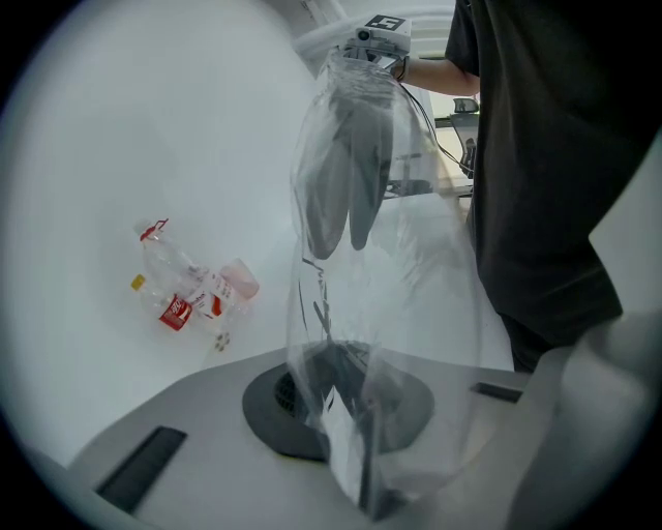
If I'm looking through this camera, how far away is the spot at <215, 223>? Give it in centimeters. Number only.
35.0
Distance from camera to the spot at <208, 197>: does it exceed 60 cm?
nope
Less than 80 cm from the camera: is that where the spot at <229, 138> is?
yep
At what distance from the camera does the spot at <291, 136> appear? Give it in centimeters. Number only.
68.4
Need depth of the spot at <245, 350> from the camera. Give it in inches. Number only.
11.3
